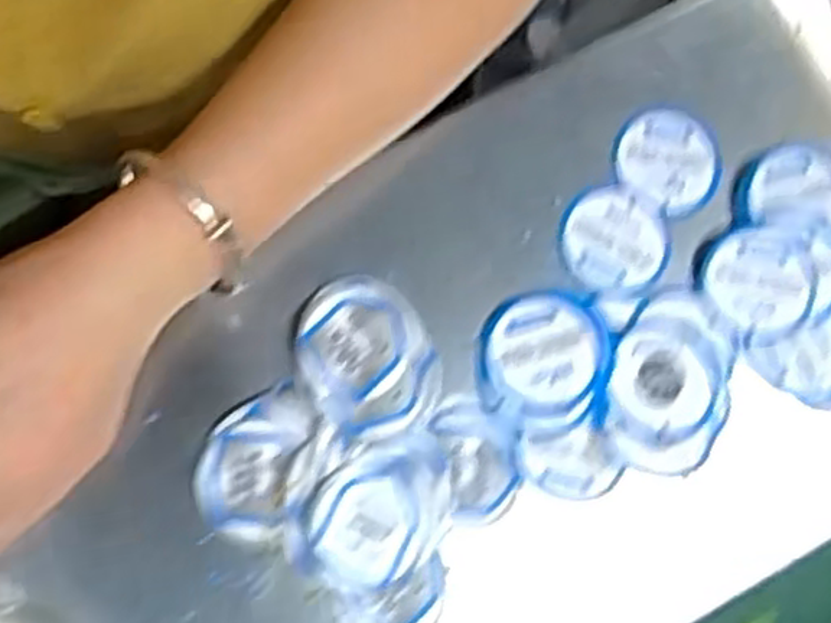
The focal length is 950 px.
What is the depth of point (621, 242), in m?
0.42
